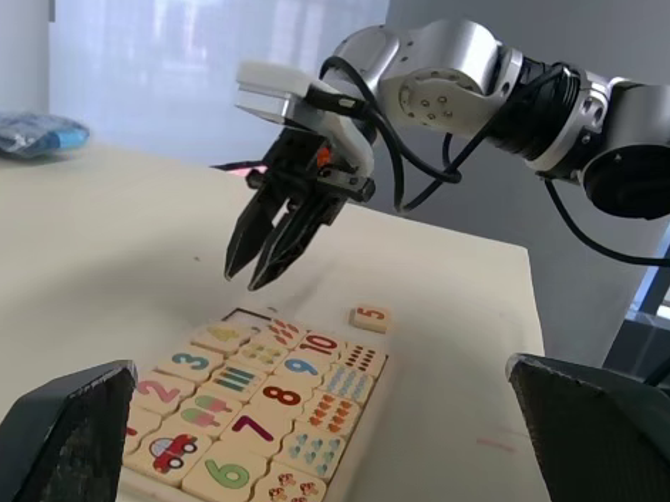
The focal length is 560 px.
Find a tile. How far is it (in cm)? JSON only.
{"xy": [225, 474], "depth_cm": 24.5}
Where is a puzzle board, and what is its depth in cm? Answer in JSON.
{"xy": [251, 428], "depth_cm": 27.6}
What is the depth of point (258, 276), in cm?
38.7
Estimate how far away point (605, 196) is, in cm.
38.4
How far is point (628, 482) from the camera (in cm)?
7.0
